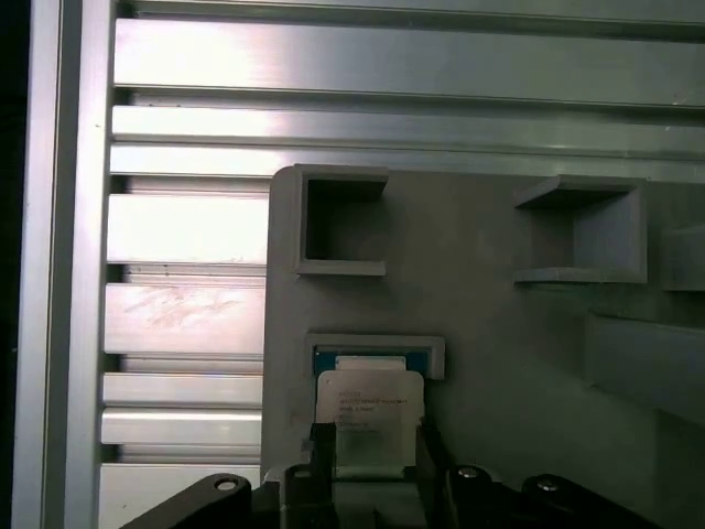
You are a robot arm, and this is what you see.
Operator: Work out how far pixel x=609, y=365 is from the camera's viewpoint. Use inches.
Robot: About 7.0 inches.
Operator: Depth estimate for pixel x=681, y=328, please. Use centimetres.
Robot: About 14.4 centimetres.
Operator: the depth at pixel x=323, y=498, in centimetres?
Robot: About 10.1 centimetres.
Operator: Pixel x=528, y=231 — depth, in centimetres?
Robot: About 19.3 centimetres.
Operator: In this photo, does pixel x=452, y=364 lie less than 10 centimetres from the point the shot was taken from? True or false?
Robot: False.
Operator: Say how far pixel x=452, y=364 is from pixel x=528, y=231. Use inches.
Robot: About 2.7 inches.
